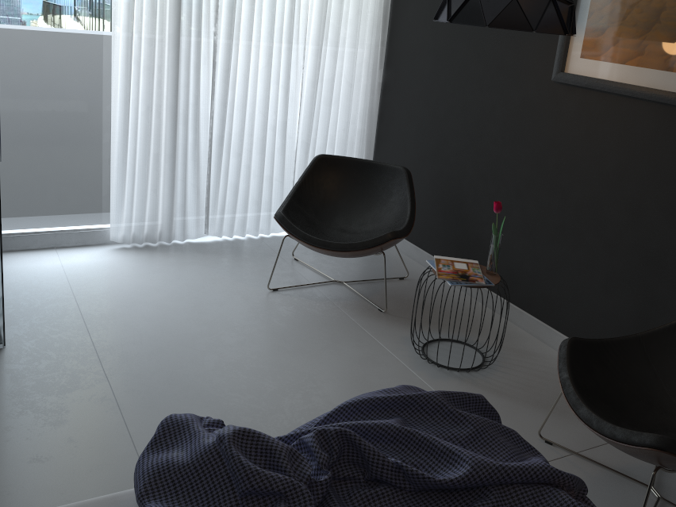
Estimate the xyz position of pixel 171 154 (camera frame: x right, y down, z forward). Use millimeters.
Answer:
(-1029, -614, 4314)

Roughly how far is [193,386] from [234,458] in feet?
4.97

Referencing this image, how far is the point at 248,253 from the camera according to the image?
4519 mm

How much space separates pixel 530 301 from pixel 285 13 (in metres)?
2.34

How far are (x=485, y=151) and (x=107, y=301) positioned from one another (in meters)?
2.23

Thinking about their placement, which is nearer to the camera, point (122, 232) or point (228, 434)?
point (228, 434)

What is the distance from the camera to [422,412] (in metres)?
1.84

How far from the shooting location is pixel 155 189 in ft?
14.3

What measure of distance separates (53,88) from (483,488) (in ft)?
11.2

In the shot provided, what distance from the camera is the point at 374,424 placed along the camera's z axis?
1.75 meters

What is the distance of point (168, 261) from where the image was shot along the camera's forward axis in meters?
4.26

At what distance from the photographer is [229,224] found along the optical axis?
4.69m

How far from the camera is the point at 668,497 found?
261 cm

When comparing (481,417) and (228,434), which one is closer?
(228,434)

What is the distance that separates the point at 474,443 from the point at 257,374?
5.01 feet

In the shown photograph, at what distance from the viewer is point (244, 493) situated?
1509 mm

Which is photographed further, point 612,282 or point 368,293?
point 368,293

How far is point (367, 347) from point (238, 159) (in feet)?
5.59

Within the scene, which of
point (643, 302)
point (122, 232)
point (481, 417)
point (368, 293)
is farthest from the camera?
point (122, 232)

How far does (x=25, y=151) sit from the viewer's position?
4053mm

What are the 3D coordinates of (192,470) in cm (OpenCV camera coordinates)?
(-32, 47, 157)

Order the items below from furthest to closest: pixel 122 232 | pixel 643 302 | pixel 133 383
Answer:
1. pixel 122 232
2. pixel 643 302
3. pixel 133 383

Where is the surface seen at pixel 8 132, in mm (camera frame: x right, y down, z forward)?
(-1879, -688, 3973)
